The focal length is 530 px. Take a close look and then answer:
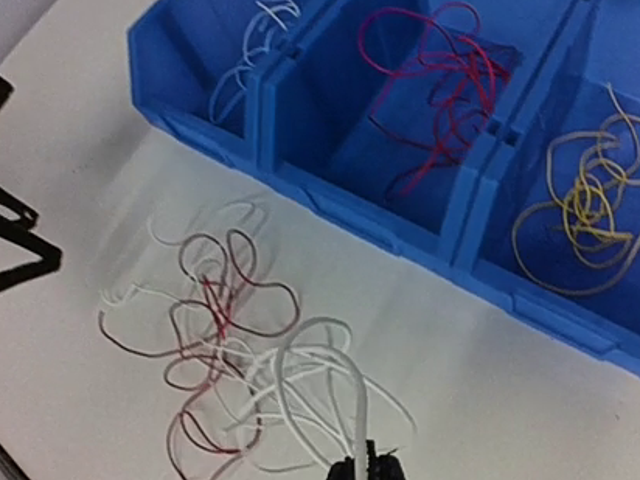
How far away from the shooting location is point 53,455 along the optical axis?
38.3 cm

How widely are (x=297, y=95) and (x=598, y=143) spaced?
234 mm

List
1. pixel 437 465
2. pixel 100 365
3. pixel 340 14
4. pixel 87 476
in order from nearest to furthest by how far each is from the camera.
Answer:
pixel 437 465, pixel 340 14, pixel 87 476, pixel 100 365

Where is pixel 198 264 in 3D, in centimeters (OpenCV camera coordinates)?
(-9.8, 2.0, 42.0)

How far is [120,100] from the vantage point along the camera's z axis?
52.3 cm

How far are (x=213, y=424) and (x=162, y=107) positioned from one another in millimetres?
254

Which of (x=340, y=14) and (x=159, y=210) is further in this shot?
(x=159, y=210)

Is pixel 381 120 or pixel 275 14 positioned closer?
pixel 381 120

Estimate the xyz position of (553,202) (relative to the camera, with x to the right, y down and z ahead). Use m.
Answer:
(0.170, -0.026, 0.363)

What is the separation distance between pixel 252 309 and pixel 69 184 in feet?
0.813

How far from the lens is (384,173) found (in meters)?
0.410

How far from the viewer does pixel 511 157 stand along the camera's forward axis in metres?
0.272

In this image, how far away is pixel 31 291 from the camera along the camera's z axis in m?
0.453

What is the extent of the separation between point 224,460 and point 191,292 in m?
0.132

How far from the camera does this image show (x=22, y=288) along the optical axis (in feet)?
1.502

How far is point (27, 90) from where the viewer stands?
1.900 feet

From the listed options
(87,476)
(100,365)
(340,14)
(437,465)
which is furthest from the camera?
(100,365)

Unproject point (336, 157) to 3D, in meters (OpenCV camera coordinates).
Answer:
(0.013, -0.066, 0.425)

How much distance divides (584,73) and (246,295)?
1.077ft

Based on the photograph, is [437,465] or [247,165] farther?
[247,165]

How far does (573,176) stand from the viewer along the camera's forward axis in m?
0.368

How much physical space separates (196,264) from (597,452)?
325 mm

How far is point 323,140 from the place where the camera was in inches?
15.98
